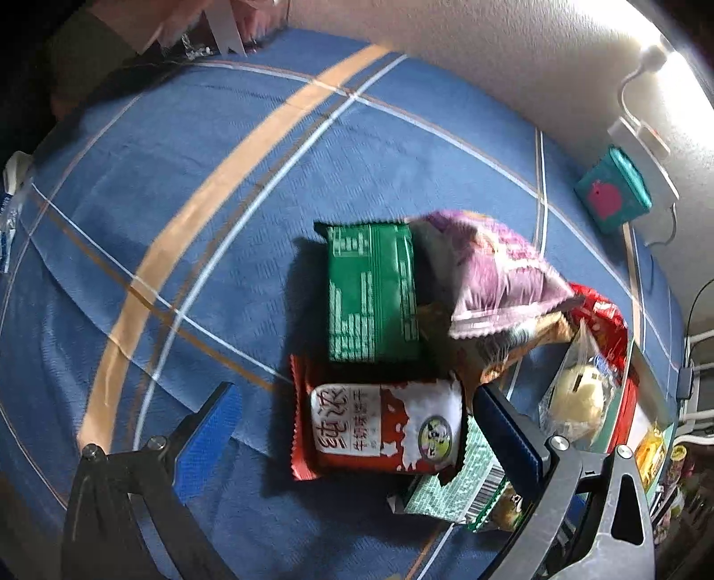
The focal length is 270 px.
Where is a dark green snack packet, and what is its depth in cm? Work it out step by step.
Position in the image: (370, 258)
Endpoints: (329, 293), (413, 288)
Span in the image = √((413 - 329)² + (293 - 288)²) = 84 px
Real span ≈ 3.9 cm
Depth = focal length × real span / span in the image = 270 × 3.9 / 84 = 12.5 cm
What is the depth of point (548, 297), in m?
0.089
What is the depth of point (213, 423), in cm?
8.1
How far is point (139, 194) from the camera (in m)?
0.140
